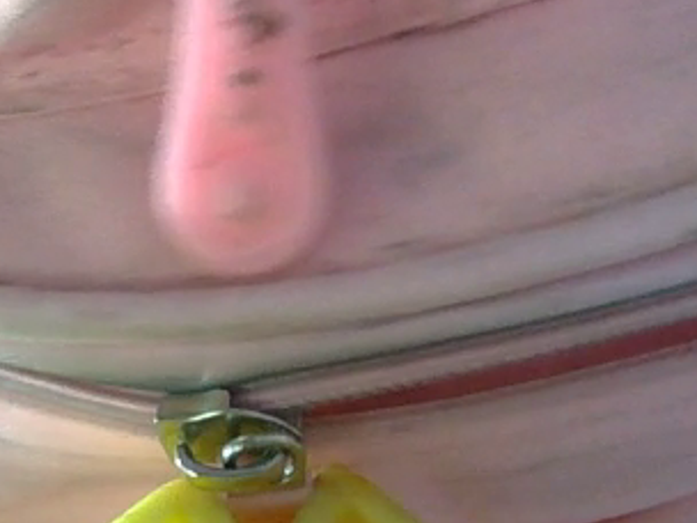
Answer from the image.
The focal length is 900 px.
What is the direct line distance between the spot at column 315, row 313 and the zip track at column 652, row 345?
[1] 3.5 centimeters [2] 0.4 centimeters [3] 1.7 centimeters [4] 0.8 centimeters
1
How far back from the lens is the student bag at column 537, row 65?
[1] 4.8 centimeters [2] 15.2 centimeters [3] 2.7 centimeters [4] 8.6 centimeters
4
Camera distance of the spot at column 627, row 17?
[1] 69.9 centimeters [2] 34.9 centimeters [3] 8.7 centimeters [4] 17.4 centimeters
3
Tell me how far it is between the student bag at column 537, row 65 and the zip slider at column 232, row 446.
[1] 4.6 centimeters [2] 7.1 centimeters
1
